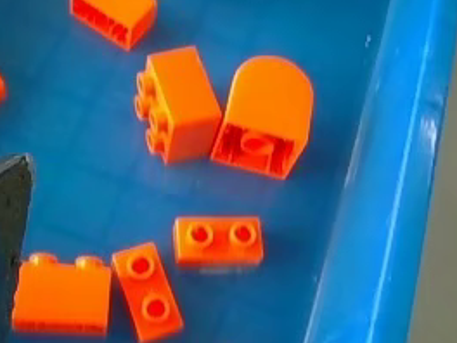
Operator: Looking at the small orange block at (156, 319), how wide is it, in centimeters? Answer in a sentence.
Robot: To fit around the small orange block at (156, 319), the fingers should spread 1.4 cm.
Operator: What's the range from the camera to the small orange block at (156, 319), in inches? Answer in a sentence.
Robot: Measured from the camera, the small orange block at (156, 319) is 8.3 in away.
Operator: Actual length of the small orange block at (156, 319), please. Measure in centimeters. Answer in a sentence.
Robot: In real life, the small orange block at (156, 319) is about 2.9 cm long.
